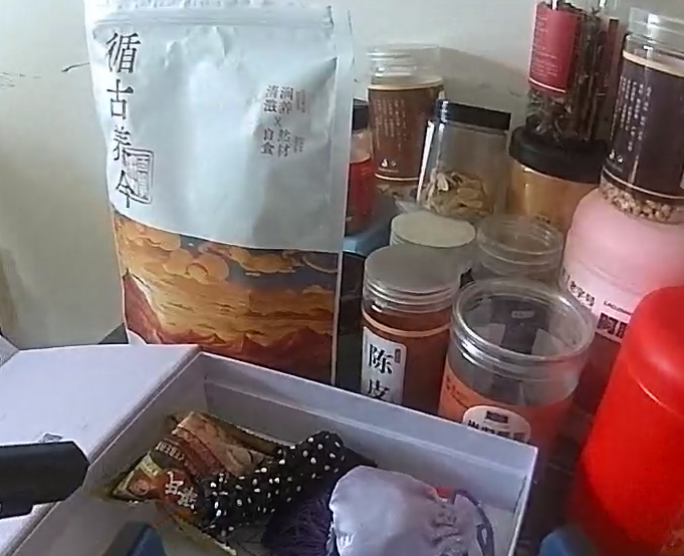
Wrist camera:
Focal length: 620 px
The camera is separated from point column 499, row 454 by 33.7 cm.
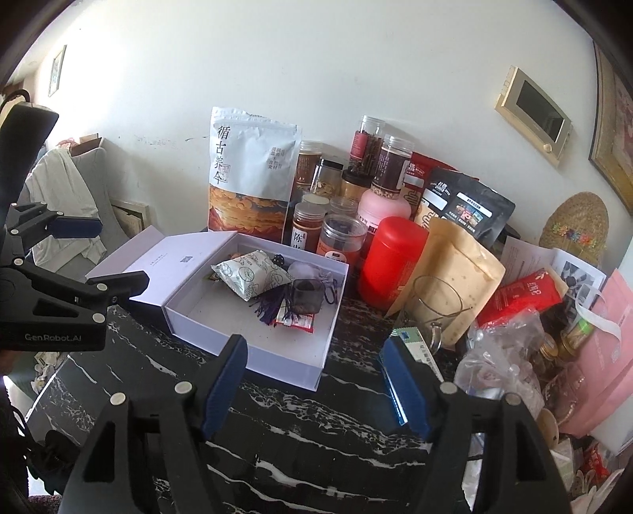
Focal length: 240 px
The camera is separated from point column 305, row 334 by 36.3 cm.
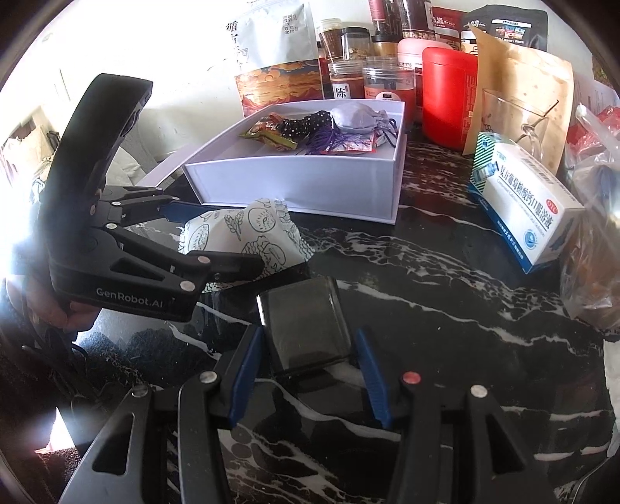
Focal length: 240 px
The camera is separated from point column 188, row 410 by 5.6 cm.
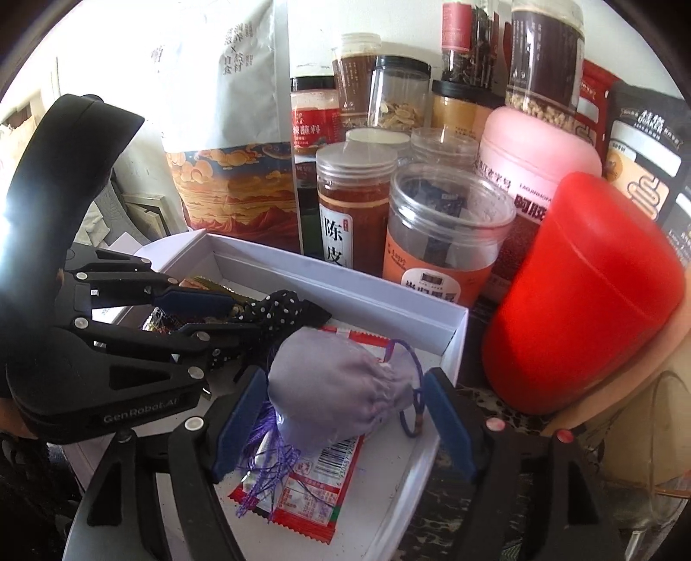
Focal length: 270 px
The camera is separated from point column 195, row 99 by 13.4 cm.
